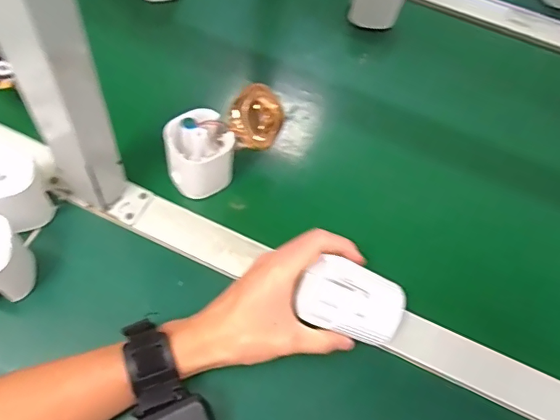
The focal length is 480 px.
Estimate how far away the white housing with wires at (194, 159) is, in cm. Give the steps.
Edge pixels: (198, 108), (198, 200)
Physical size ≈ 8.6 cm
Size in pixels = 200 − 108 = 92 px
Depth = focal length × physical size / size in pixels = 480 × 8.6 / 92 = 44.9 cm
